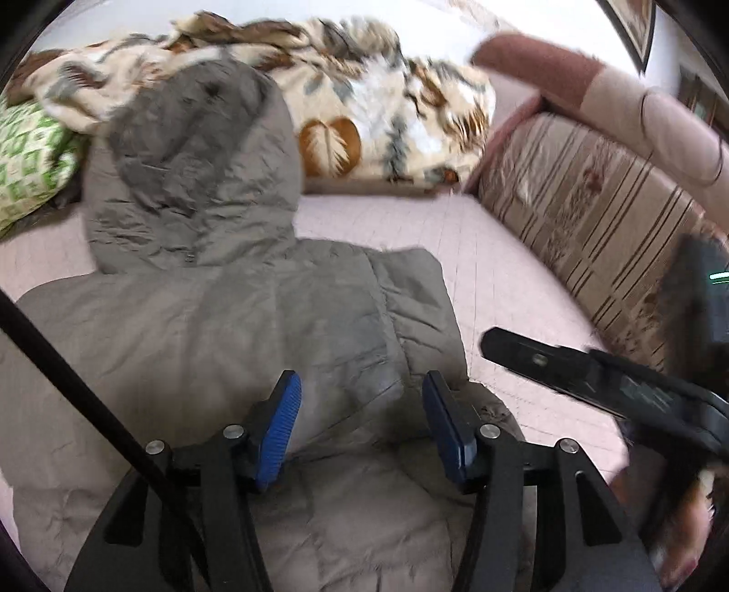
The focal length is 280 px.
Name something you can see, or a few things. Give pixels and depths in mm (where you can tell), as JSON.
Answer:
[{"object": "grey-brown padded jacket", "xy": [237, 345], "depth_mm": 192}, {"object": "pink quilted mattress", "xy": [492, 283], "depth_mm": 405}, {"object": "leaf-print fleece blanket", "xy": [364, 105], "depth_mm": 392}, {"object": "green-and-white checked pillow", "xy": [27, 168]}, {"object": "striped brown sofa cushion", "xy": [592, 223], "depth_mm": 385}]

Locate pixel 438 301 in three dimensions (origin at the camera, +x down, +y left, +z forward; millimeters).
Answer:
(-2, -71, 255)

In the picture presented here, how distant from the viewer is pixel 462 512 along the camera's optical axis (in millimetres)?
158

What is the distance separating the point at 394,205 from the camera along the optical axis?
49.4cm

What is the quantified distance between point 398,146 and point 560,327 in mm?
407

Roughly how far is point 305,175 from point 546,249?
1.633 feet

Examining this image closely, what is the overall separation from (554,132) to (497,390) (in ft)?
1.86

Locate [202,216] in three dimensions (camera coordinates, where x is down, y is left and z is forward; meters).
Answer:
(-0.096, 0.177, 0.263)

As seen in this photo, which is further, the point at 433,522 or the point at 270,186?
the point at 270,186

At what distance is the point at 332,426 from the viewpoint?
182 millimetres

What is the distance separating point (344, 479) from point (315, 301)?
0.473 feet

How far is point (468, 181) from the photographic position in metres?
0.62

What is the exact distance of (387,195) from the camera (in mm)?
518

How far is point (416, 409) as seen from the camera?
0.20 meters

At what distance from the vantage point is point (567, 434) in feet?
0.82

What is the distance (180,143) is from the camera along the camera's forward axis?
0.24m

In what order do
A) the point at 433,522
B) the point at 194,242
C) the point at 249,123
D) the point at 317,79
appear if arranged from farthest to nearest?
1. the point at 317,79
2. the point at 194,242
3. the point at 249,123
4. the point at 433,522

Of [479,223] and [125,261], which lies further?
[479,223]
